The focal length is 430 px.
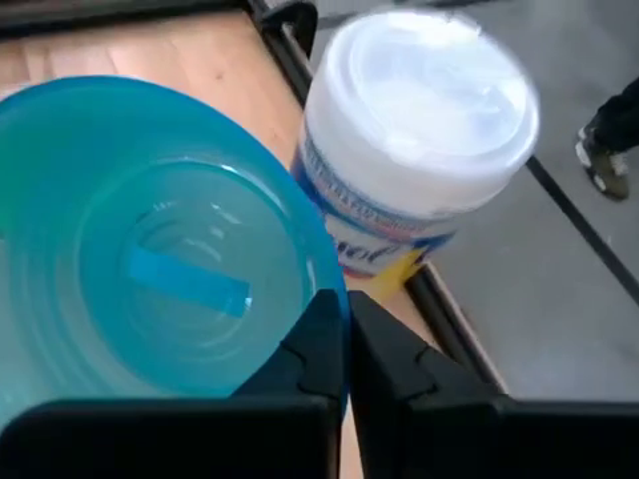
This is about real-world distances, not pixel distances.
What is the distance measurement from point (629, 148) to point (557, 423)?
2107 millimetres

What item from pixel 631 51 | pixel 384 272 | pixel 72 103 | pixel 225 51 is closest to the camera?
pixel 72 103

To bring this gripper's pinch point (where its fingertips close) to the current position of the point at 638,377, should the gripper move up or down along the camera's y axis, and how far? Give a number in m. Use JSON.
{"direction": "down", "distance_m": 0.425}

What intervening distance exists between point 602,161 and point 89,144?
207.2 centimetres

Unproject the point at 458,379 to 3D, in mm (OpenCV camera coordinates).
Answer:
(20, 20, 64)

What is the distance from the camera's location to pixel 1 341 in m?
0.133

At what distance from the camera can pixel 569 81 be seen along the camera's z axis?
6.566 feet

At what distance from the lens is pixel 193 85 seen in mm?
430

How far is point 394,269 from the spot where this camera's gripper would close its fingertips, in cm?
14.4

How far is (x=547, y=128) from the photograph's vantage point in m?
1.833

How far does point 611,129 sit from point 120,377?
6.717 feet

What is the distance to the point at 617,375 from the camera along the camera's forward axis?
1.392 m

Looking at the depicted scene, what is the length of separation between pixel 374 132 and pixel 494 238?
1.476m

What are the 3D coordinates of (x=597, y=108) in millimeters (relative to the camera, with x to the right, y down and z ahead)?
(1246, -590, 1960)

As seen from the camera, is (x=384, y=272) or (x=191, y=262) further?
(x=384, y=272)

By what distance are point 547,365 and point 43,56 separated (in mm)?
1479

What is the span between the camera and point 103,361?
0.142m

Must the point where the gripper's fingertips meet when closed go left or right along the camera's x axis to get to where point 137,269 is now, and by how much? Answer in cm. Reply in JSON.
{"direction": "left", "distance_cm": 6.7}

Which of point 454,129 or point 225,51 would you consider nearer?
point 454,129

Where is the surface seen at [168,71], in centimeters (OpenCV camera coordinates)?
(-15.4, -17.2, 43.2)

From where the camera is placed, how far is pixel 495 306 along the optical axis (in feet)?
4.625

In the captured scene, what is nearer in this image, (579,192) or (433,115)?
(433,115)

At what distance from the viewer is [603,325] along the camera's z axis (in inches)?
57.88

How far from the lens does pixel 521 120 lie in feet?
0.619

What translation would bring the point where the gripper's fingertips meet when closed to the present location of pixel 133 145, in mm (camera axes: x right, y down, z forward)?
(-62, -46, 16)

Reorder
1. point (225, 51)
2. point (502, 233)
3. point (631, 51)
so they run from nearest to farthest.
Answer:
point (225, 51), point (502, 233), point (631, 51)

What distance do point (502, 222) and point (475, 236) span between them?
0.132m
